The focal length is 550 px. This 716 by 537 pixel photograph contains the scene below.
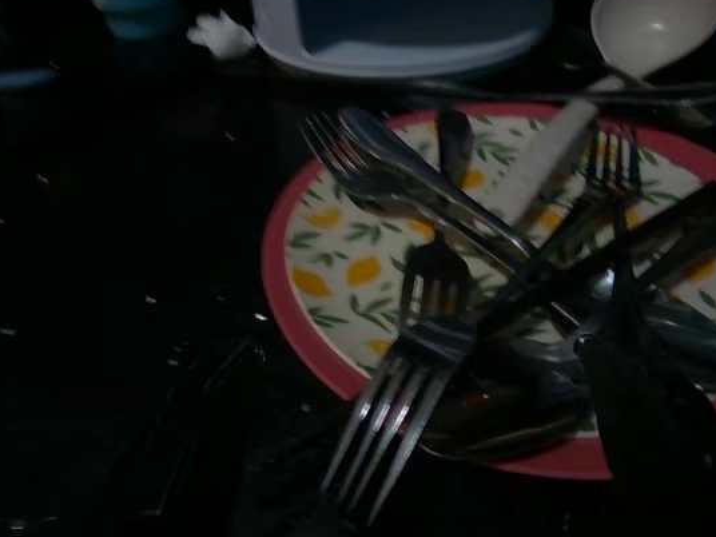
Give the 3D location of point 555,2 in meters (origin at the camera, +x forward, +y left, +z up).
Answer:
(0.437, -0.157, 0.213)

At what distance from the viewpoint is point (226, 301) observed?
239 millimetres

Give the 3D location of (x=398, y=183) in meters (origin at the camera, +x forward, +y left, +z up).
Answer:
(0.247, -0.018, 0.038)

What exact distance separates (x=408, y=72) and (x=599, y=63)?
12.7cm

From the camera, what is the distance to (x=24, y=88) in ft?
1.390

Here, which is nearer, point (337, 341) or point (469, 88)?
point (337, 341)

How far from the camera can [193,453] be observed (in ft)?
0.239

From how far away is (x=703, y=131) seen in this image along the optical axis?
304 millimetres

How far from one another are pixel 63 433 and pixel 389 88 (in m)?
0.283

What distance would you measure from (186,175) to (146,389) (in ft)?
0.492

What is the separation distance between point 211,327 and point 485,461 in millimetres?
127

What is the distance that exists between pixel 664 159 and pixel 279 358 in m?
0.207

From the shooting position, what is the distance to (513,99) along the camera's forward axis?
0.321 metres

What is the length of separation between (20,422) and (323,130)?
0.198 metres

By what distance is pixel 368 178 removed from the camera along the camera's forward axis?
0.255m

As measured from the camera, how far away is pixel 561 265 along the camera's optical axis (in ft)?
0.716

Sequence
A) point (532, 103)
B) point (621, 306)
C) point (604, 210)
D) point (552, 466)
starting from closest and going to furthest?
point (552, 466)
point (621, 306)
point (604, 210)
point (532, 103)

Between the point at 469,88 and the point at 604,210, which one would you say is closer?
the point at 604,210

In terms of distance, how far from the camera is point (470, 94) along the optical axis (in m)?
0.352

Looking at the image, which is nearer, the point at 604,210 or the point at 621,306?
the point at 621,306

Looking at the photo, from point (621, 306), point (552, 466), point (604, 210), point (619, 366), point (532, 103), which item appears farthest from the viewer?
point (532, 103)

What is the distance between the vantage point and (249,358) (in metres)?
0.100

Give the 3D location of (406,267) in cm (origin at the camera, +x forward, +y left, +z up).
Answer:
(20.3, -1.8, 0.0)
